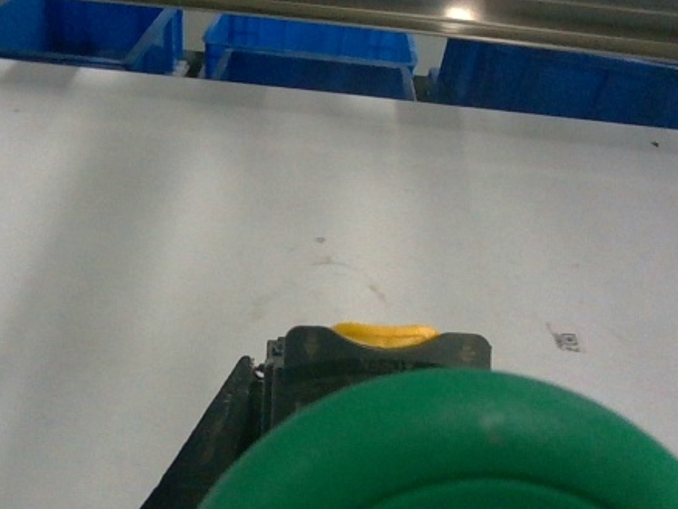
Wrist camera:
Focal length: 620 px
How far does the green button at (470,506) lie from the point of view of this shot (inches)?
2.4 inches
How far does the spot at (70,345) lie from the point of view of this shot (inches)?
13.0 inches
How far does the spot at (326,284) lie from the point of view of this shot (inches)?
15.2 inches
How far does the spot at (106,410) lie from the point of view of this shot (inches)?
12.1 inches
